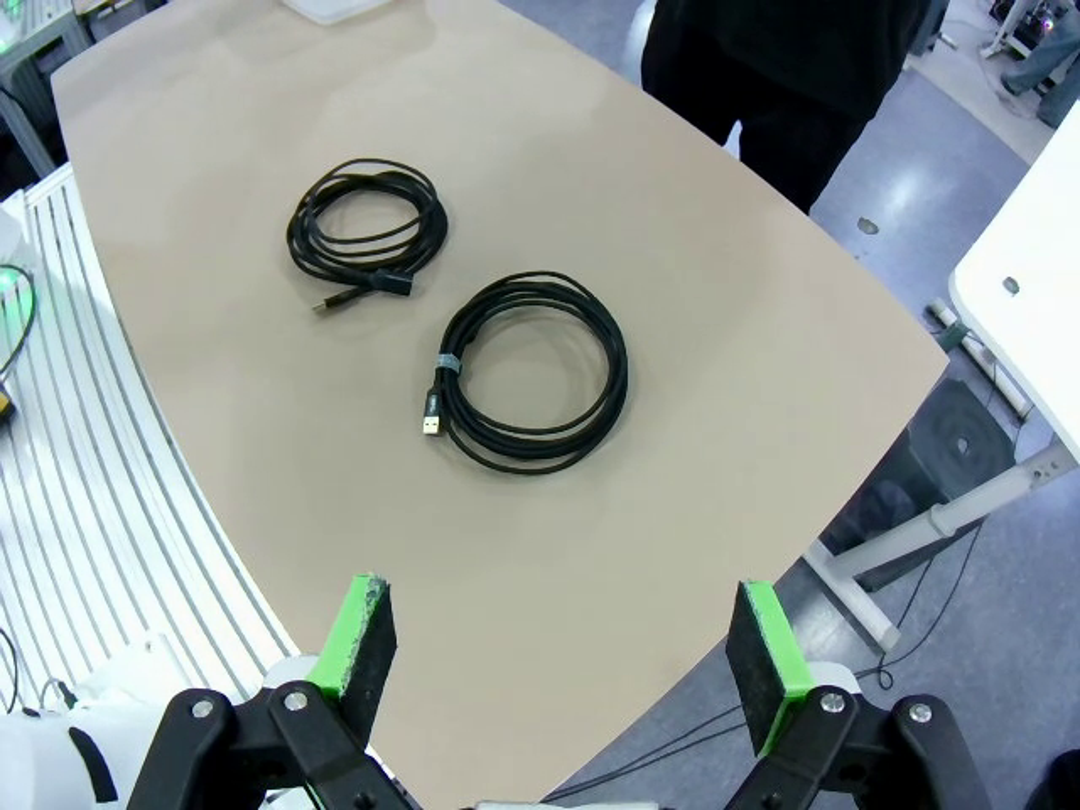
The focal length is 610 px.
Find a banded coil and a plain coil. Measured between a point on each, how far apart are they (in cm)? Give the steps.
Banded coil: pixel (608, 380), depth: about 44.8 cm
Plain coil: pixel (424, 237), depth: about 50.5 cm
Difference in the image plane: about 19.8 cm
Depth difference = 50.5 - 44.8 = 5.7 cm
Distance = sqrt(difference in the image plane^2 + depth difference^2) = sqrt(19.8^2 + 5.7^2) = 20.6 cm
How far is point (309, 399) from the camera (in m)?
0.45
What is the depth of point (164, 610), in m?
0.50
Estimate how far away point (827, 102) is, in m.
0.69
